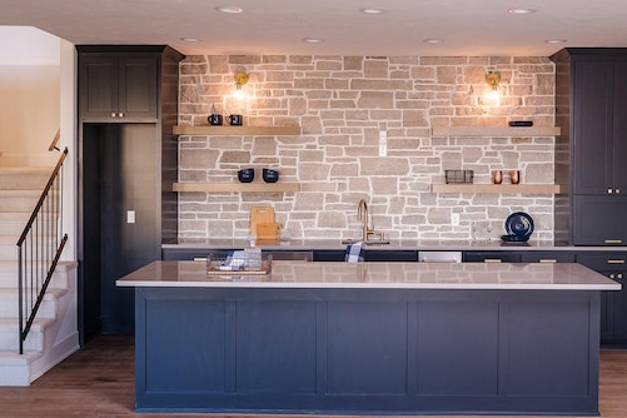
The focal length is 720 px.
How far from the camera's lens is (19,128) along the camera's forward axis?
8558mm

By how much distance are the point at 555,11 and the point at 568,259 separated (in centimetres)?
259

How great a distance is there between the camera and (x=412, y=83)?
24.0 feet

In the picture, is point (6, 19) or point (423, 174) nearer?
point (6, 19)

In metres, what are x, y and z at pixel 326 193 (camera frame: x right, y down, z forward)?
(0.13, -0.16, 7.38)

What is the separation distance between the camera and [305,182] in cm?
740

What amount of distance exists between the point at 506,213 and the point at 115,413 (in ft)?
14.1

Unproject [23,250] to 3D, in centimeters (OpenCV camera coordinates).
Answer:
(-261, 38, 658)

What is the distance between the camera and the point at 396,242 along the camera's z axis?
730cm

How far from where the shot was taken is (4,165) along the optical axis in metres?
8.31

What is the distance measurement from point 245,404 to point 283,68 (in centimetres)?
369

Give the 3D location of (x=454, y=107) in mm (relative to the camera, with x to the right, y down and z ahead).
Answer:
(1458, -1051, 7295)

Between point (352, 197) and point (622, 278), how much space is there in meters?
2.74

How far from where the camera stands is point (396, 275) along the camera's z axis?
4.84 m

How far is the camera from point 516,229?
7.13 metres

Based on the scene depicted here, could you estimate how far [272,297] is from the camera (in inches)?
191

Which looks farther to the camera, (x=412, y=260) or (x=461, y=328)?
(x=412, y=260)

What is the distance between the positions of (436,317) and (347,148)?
2921 mm

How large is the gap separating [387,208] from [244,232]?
1498 mm

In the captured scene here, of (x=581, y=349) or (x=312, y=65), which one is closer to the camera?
(x=581, y=349)

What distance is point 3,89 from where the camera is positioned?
28.1ft
